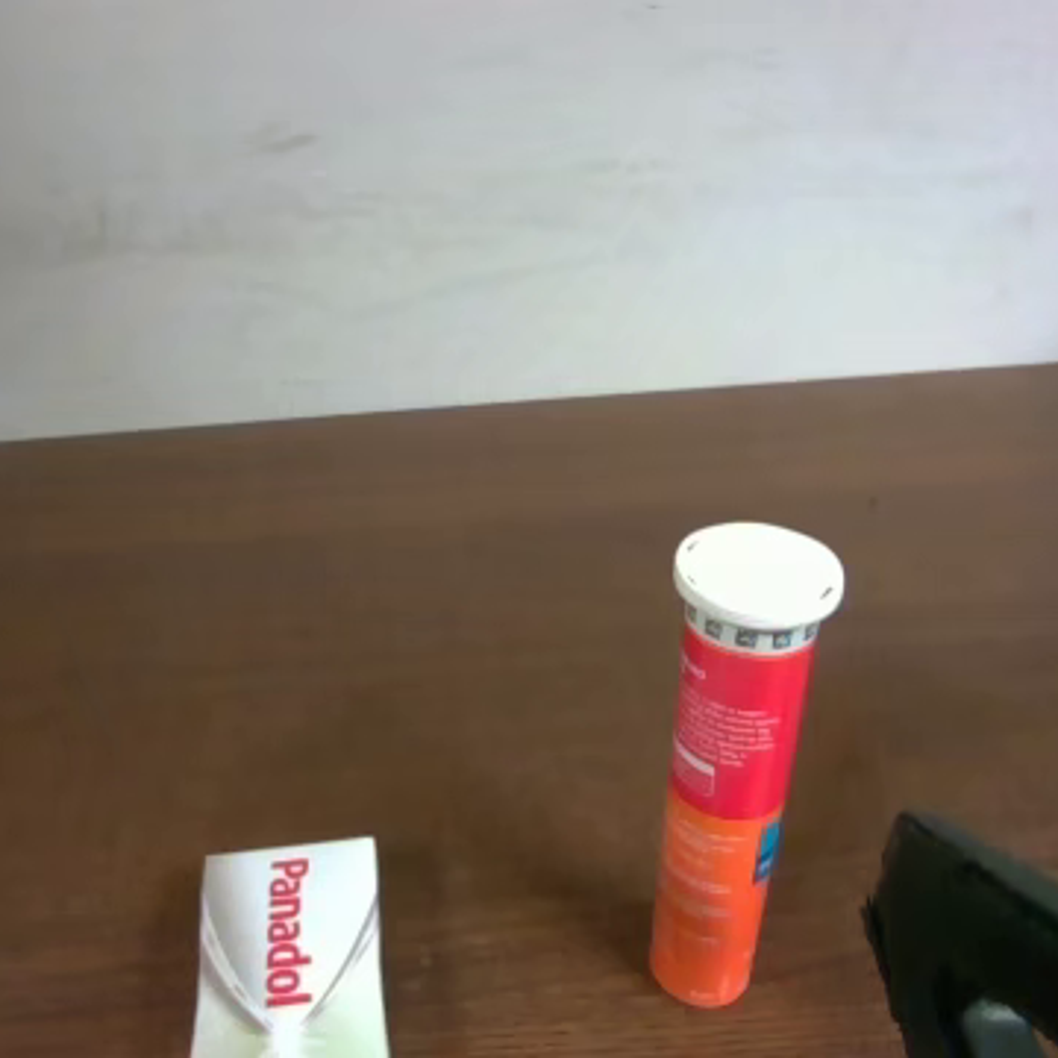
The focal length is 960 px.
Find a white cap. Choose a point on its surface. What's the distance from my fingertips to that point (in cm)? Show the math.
Where the fingertips would meet: pixel (411, 869), depth ≈ 9.5 cm
White cap: pixel (756, 574), depth ≈ 20.0 cm
Forward = object depth - fingertip depth = 20.0 - 9.5 = 10.5 cm
Right of the fingertips ≈ 7.1 cm
Down from the fingertips ≈ -2.5 cm
Total distance = √(forward² + right² + down²) = √(10.5² + 7.1² + (-2.5)²) = 12.9 cm
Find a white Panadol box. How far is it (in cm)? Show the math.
Position in the image: (292, 897)
Edges: (201, 947), (377, 947)
Span in the image = 377 - 201 = 176 px
Actual span ≈ 4.7 cm
Depth = focal length · actual span / span in the image = 960 · 4.7 / 176 = 25.6 cm
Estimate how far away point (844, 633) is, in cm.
39.8
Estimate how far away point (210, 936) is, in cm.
25.3
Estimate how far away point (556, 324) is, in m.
0.606
